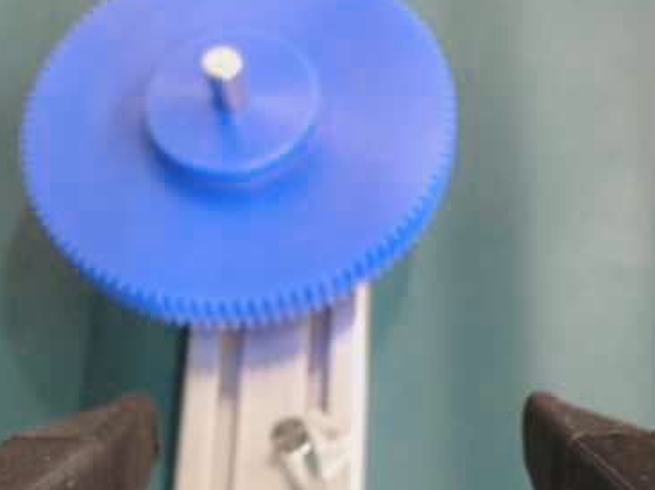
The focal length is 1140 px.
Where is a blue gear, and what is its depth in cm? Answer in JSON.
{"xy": [208, 217], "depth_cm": 38.9}
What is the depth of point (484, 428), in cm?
39.6
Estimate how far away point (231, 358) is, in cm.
39.6
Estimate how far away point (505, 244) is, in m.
0.431
